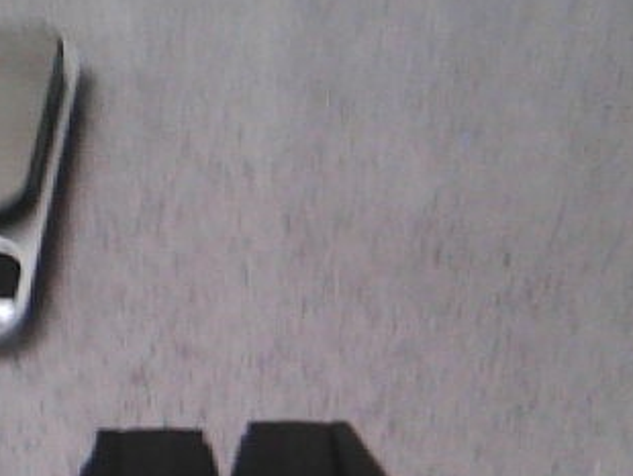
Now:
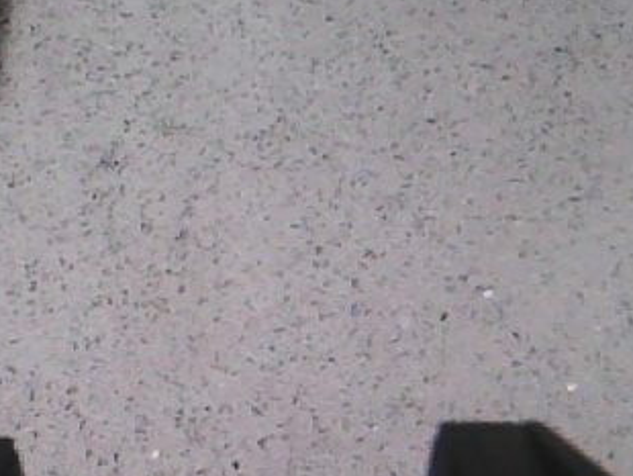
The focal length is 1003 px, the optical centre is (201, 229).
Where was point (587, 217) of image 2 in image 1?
[528, 428]
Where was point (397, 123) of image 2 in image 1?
[372, 352]
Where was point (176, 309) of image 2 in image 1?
out of view
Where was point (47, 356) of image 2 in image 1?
out of view
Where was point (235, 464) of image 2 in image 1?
out of view
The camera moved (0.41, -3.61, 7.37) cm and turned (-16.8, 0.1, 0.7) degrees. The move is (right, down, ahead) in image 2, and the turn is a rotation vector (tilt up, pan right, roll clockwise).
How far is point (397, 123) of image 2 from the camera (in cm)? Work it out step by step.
Match in image 1: (372, 352)
Lens distortion: small
Without the rotation = (372, 352) rotated by (16.8, -0.1, -0.7) degrees = (371, 53)
Parallax in y = 53 - 123 = -70 px
Pixels from centre = 53 - 229 = -176 px
Depth = (focal length * move down - pixels from centre * move ahead) / parallax = (1003 * (-3.61) - (-176) * 7.37) / (-70) = (-3620.83 - (-1297.12)) / (-70) = -2323.71 / (-70) = 33.2 cm
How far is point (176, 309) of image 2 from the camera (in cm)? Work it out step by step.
Match in image 1: out of view, so can't triangulate
Estimated depth ≈ 29.7 cm
